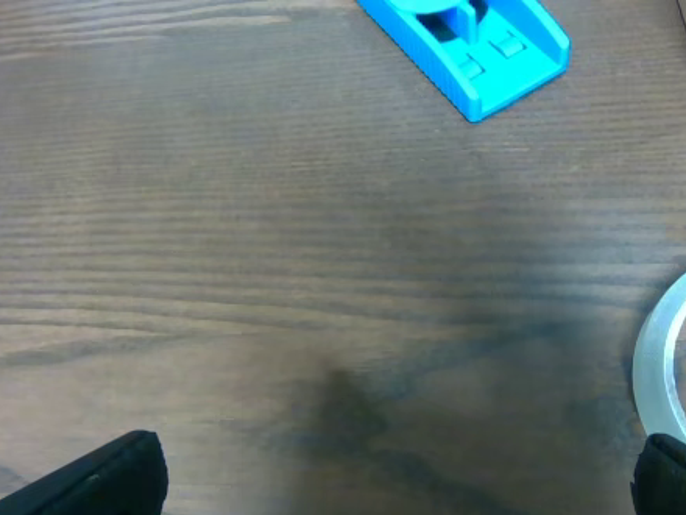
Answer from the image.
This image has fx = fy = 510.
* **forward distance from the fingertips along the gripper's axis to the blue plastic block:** 18 centimetres
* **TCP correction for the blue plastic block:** right 4 centimetres, then up 7 centimetres
